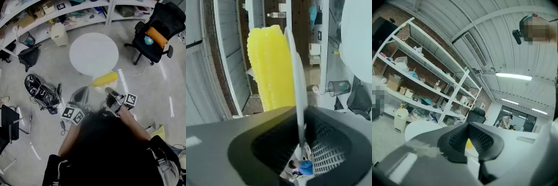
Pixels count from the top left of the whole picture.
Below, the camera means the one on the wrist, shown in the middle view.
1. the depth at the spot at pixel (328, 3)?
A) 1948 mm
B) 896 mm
B
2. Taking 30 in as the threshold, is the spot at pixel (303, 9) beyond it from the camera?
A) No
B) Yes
B
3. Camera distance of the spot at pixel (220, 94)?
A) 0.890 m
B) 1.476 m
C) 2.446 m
C
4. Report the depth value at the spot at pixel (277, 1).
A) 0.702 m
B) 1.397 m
B
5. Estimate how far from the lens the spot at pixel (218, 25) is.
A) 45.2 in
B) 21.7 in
A
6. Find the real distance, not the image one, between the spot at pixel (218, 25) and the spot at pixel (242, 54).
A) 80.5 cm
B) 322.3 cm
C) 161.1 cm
A
